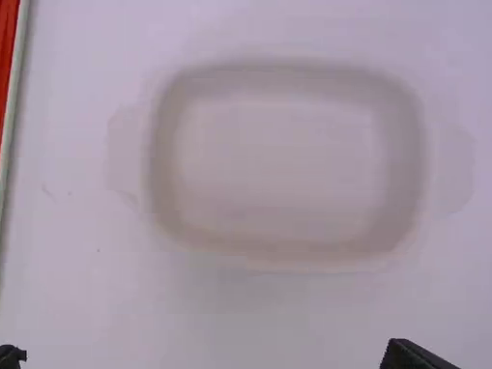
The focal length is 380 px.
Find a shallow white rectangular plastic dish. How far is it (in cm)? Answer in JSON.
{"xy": [286, 157], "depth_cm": 28.8}
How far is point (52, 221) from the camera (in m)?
0.297
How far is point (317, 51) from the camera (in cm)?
29.2
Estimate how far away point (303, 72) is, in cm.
26.7
